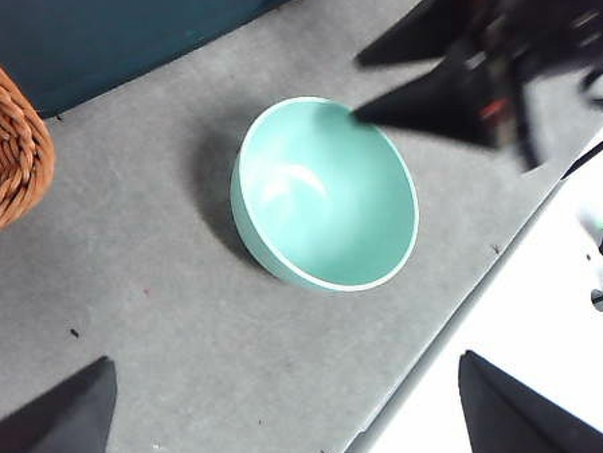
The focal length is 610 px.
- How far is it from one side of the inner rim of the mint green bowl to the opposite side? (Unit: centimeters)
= 11.5
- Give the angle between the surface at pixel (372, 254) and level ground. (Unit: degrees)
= 66
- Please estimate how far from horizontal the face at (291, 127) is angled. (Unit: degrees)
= 70
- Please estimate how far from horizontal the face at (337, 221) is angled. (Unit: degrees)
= 35
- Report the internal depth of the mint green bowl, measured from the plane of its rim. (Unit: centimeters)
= 5.6
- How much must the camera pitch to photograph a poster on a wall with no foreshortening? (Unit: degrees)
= 55
